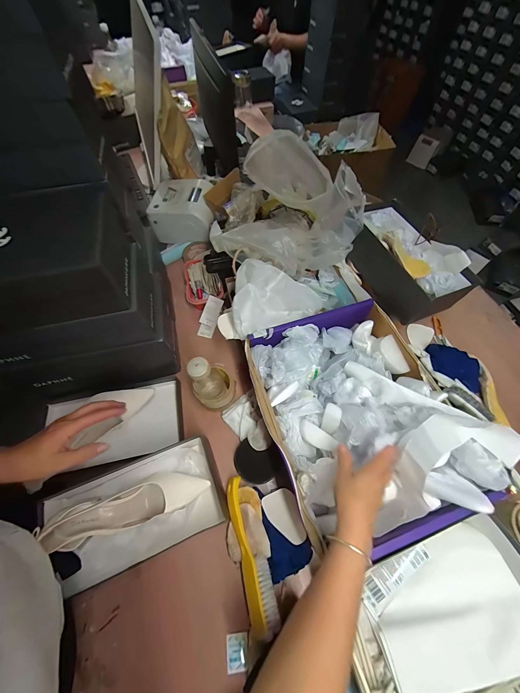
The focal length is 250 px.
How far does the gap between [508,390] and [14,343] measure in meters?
1.044

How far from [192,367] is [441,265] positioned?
1.990 ft

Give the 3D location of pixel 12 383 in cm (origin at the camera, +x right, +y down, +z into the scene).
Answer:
(-126.8, 19.0, 129.6)

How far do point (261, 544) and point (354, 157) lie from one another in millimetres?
2121

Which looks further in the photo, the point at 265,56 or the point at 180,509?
the point at 265,56

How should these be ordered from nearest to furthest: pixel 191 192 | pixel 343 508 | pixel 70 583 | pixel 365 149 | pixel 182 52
pixel 343 508 → pixel 70 583 → pixel 191 192 → pixel 182 52 → pixel 365 149

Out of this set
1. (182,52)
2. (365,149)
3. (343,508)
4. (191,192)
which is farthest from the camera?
(365,149)

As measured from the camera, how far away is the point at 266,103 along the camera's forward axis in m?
1.398

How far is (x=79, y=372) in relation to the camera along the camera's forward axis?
1317mm

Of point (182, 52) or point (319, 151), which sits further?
point (319, 151)

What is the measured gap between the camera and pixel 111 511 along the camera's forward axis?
0.455 metres

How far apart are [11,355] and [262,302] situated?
1.487ft

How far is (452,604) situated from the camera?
1.340 feet

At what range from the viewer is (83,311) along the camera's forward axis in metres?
0.379

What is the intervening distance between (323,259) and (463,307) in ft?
1.621

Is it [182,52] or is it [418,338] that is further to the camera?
[182,52]

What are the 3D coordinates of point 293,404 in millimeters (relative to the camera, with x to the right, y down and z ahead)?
(64, 112, 485)

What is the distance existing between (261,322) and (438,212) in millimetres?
2352

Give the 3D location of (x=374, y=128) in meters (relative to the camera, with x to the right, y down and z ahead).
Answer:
(0.791, -1.512, 1.753)

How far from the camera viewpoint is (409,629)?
403 millimetres

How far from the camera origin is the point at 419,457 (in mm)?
377

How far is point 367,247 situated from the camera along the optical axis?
0.819 metres

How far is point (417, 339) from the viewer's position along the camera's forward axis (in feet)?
2.223
